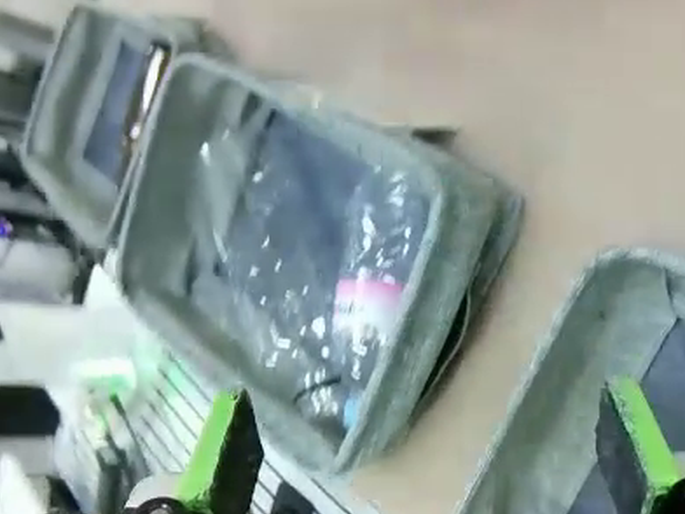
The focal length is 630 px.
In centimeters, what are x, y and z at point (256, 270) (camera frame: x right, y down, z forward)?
(-7.6, 1.2, 55.7)

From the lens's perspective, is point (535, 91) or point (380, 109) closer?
point (535, 91)

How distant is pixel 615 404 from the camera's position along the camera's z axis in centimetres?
12.1

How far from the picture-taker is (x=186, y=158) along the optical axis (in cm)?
55.1

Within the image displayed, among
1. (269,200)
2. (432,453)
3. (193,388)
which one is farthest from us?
(193,388)

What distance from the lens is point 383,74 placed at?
497 millimetres

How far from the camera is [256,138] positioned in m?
0.564

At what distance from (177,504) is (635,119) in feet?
1.187

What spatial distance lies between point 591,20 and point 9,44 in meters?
2.242

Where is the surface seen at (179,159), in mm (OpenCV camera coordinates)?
(-145, -84, 546)

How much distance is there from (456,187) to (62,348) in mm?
694

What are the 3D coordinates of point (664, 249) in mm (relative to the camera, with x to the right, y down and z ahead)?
(191, -4, 347)

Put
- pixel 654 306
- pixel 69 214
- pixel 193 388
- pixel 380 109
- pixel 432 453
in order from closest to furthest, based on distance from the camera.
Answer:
pixel 654 306, pixel 432 453, pixel 380 109, pixel 69 214, pixel 193 388

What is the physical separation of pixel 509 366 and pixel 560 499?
9.4 centimetres

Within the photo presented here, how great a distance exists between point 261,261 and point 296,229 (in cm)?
4.8

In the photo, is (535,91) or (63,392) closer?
(535,91)

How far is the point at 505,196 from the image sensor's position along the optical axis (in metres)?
0.407

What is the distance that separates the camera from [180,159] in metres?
0.546

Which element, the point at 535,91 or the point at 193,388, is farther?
the point at 193,388

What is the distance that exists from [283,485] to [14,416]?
176.7cm

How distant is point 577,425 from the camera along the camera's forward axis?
1.188ft

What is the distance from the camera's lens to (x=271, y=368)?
1.705 ft

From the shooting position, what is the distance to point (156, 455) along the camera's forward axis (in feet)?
2.874
